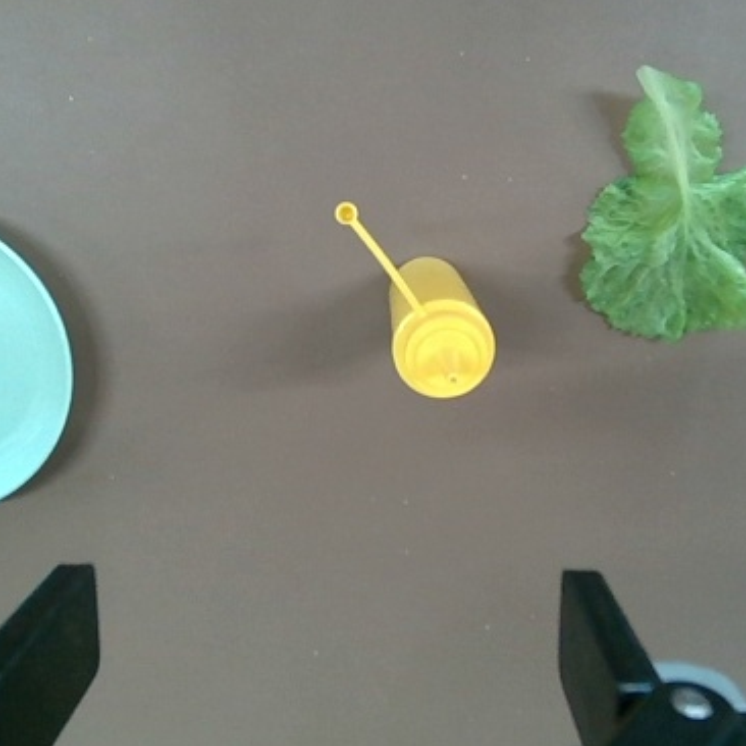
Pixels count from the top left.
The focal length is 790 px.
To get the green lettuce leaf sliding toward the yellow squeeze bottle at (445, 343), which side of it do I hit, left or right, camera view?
right

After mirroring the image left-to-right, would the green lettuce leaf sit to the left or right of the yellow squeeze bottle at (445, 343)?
left

